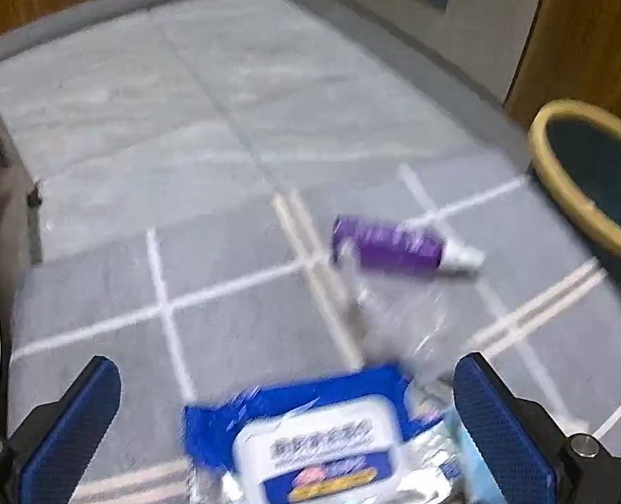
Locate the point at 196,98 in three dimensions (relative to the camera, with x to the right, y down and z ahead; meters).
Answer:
(-0.248, -0.341, 0.855)

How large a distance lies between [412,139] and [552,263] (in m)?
0.52

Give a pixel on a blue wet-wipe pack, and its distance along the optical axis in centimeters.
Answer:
(316,446), 22.4 centimeters

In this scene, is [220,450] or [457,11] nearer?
[220,450]

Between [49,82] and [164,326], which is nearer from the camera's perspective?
[164,326]

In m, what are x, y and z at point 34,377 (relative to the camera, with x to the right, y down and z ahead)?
(-0.205, 0.096, 0.253)

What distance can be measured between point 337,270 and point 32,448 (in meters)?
0.28

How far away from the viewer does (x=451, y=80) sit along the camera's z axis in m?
0.81

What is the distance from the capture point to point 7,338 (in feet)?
0.94

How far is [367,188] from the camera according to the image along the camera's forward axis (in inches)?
15.25

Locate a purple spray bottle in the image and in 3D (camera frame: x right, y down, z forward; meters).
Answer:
(390, 246), at (0.062, -0.004, 0.319)

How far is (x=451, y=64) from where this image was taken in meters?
0.79

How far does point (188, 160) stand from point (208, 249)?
1.485 ft

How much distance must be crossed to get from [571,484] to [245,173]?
2.317 ft

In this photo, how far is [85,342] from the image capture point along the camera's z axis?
0.28 meters

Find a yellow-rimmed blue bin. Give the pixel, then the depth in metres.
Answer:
(614, 182), 0.499 metres

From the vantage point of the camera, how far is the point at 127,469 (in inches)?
8.94

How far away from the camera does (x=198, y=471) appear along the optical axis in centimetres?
21.7

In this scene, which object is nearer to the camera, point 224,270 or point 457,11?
point 224,270

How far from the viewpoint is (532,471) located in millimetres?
65
